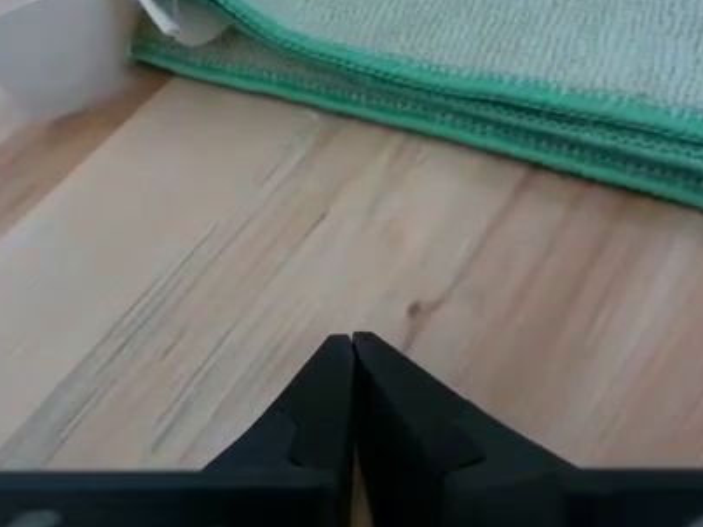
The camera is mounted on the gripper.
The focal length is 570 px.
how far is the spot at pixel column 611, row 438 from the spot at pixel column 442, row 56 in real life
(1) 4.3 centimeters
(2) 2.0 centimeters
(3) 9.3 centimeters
(3)
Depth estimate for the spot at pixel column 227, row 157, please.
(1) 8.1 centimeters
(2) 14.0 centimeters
(2)
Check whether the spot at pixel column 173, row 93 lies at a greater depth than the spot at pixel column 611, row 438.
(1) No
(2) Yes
(2)
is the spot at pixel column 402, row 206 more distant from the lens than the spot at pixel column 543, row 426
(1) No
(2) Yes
(2)
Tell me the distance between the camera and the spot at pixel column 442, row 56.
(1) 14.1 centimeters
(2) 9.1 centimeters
(1)
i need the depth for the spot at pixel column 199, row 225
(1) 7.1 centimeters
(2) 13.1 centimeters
(2)
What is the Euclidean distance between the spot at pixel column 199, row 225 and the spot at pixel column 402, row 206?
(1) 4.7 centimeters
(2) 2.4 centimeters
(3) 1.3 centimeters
(1)
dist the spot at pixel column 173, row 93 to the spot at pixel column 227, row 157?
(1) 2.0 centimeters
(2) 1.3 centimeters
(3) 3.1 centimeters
(3)
